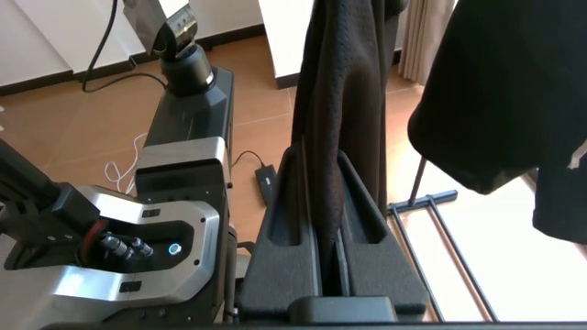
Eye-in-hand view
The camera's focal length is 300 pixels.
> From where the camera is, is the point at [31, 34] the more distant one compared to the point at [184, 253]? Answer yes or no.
Yes.
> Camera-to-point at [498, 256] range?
It's 41.2in away.
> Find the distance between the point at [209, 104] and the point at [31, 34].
About 111.2in apart.
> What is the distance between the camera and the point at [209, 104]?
About 21.7in from the camera.
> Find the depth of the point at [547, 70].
14.3in.
